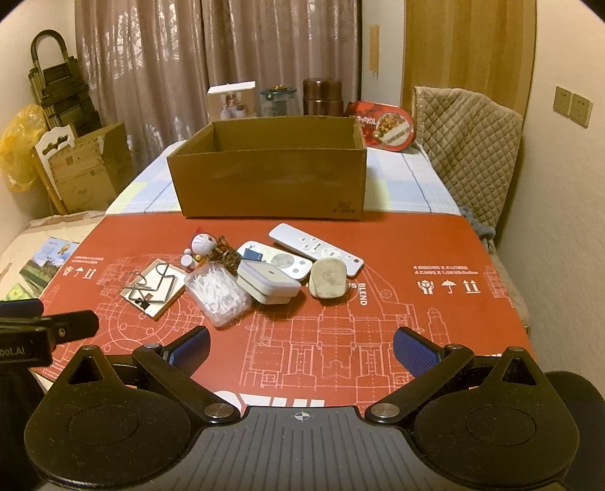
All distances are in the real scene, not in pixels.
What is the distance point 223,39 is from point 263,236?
1.465 m

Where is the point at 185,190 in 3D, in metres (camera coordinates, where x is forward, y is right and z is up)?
(0.468, -0.210, 0.128)

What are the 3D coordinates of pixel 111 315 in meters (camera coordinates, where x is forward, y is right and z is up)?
(0.339, -0.277, -0.078)

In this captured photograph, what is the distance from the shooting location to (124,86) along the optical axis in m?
1.331

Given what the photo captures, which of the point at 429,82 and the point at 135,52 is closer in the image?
the point at 429,82

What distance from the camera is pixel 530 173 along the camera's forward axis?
0.721 meters

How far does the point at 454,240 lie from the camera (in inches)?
17.24

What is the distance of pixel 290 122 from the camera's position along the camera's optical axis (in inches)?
22.28

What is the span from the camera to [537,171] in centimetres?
68.5

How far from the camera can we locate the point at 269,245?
44.6 cm

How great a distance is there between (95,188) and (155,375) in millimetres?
1451

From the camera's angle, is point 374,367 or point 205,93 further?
point 205,93

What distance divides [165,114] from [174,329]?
5.781 feet

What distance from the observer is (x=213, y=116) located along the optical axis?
2.239 ft

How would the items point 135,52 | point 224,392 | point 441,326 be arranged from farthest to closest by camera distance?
point 135,52, point 441,326, point 224,392

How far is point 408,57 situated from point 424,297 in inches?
28.61

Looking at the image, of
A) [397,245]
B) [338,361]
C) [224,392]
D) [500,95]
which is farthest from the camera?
[500,95]

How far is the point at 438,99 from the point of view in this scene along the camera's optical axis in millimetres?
671

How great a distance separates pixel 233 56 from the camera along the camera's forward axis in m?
1.263

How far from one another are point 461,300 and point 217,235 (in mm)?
397

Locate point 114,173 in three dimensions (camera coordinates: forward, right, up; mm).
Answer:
(1102, -907, 425)

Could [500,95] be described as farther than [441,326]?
Yes

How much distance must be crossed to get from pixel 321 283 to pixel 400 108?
0.586m
